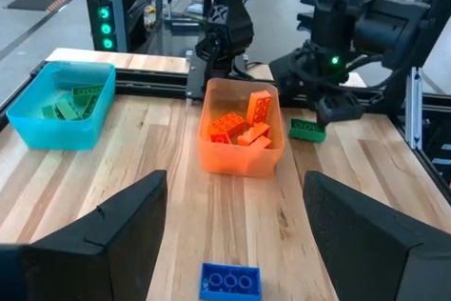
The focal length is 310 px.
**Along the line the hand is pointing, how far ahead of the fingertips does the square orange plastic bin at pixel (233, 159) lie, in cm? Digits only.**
31.6

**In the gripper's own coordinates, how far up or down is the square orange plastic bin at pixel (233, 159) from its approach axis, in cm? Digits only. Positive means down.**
13.7

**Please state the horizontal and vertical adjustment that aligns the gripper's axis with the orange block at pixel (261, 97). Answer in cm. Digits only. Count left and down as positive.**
[-7.1, 7.1]

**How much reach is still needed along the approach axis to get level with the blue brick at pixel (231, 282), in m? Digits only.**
0.161

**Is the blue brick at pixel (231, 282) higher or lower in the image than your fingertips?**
lower

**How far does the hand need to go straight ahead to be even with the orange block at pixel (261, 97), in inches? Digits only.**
16.9

